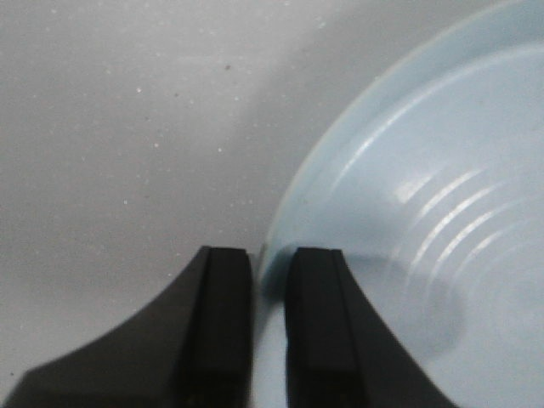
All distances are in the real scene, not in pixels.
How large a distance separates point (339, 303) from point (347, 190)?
40mm

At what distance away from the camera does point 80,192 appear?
0.120 metres

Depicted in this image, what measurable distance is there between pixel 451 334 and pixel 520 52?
3.33 inches

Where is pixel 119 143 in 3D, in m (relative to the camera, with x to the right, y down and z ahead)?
(-0.043, -0.012, 0.117)

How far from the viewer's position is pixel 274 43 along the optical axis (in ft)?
0.370

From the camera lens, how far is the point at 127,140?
11.7 centimetres

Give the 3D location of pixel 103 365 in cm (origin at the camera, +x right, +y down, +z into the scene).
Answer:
(-2.6, 2.8, 6.5)

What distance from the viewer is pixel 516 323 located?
0.129m

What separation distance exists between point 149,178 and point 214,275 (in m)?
0.038

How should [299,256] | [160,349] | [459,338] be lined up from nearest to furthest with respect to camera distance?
[160,349], [299,256], [459,338]

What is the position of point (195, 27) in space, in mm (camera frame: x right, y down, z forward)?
(-20, -42, 111)

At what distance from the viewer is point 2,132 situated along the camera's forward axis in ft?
0.379

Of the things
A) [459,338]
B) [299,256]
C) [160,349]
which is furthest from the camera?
[459,338]

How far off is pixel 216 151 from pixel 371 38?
0.053 m

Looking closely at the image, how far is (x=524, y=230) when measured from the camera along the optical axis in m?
0.123

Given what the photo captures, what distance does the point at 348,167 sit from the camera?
0.394 feet

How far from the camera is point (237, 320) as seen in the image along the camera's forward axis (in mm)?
83

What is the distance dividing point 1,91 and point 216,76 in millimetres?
58

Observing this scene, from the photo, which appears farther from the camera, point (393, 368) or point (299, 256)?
point (299, 256)

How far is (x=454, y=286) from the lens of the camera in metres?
0.126

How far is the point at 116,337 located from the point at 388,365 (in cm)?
4.8

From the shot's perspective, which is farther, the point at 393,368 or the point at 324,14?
the point at 324,14
